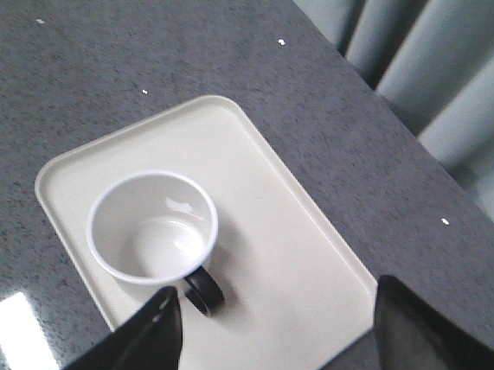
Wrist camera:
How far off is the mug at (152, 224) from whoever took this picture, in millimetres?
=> 410 millimeters
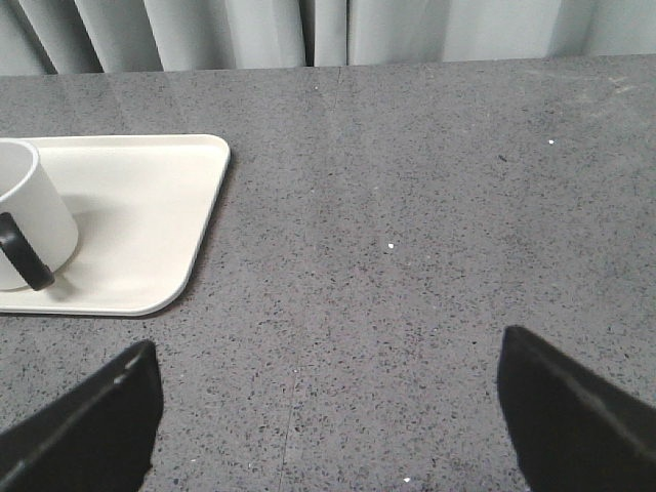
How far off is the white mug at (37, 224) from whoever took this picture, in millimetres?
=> 384 millimeters
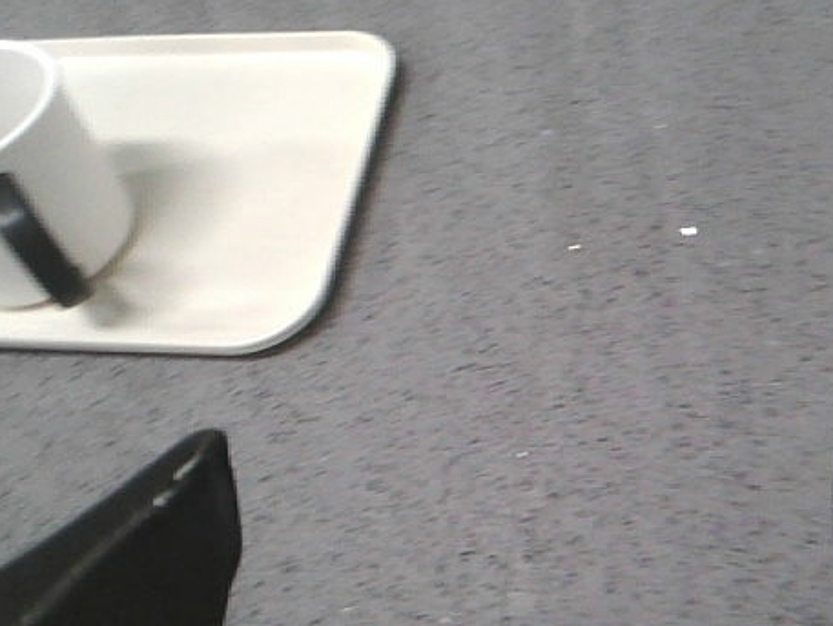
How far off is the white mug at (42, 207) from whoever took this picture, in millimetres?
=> 381 millimeters
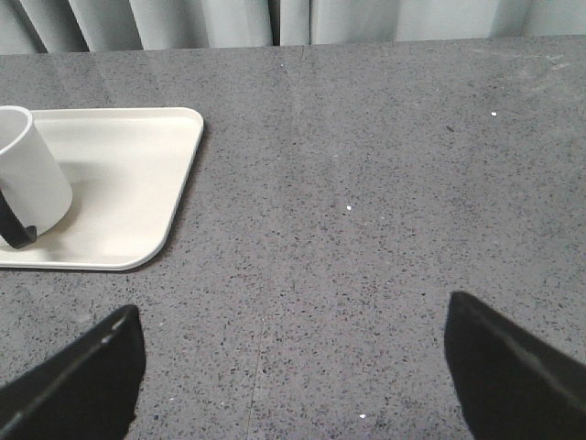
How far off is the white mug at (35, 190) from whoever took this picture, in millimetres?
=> 389 millimeters
